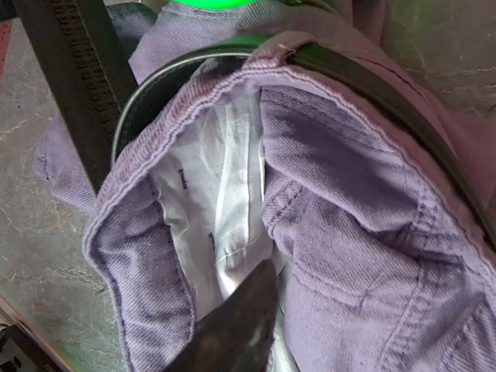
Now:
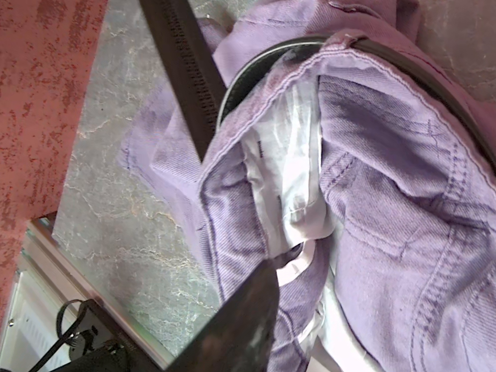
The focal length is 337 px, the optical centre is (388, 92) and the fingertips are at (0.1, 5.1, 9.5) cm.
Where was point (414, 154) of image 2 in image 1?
[378, 177]
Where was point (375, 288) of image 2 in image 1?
[330, 344]
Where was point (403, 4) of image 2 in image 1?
out of view
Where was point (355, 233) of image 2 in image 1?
[305, 280]
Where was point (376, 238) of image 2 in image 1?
[331, 287]
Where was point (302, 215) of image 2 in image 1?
[241, 257]
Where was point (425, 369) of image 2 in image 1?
out of view
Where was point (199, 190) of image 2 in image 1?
[89, 246]
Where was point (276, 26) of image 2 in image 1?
[205, 19]
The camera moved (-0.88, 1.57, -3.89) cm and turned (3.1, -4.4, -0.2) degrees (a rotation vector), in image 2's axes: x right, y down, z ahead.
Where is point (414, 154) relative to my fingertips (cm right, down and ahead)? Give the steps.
Same point in image 1: (378, 177)
Lens distortion: small
Without the rotation = (378, 177) rotated by (-3.1, 4.4, 0.2) degrees = (404, 197)
Disparity in y = 197 − 154 = 43 px
Pixels from centre = 197 − 92 = 105 px
Depth = (focal length × move down − pixels from centre × move ahead) ÷ disparity = (337 × 1.57 − 105 × (-3.89)) ÷ 43 = (529.09 − (-408.45)) ÷ 43 = 937.54 ÷ 43 = 21.8 cm
Right of the camera ≈ 1.7 cm
Down from the camera ≈ 3.7 cm
Offset = (right, down, depth) − fingertips = (1.7, 3.7, 21.8) − (0.1, 5.1, 9.5) = (1.6, -1.4, 12.3) cm
Between the fingers? no
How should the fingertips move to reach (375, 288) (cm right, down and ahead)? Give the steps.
Same point in image 1: (330, 344)
Lens distortion: small
Without the rotation = (330, 344) rotated by (-3.1, 4.4, 0.2) degrees = (353, 371)
Disparity in y = 371 − 288 = 83 px
Pixels from centre = 371 − 92 = 279 px
Depth = (focal length × move down − pixels from centre × move ahead) ÷ disparity = (337 × 1.57 − 279 × (-3.89)) ÷ 83 = (529.09 − (-1085.31)) ÷ 83 = 1614.4 ÷ 83 = 19.5 cm
Right of the camera ≈ -0.8 cm
Down from the camera ≈ 10.6 cm
Offset = (right, down, depth) − fingertips = (-0.8, 10.6, 19.5) − (0.1, 5.1, 9.5) = (-0.9, 5.5, 10.0) cm
Between the fingers? no
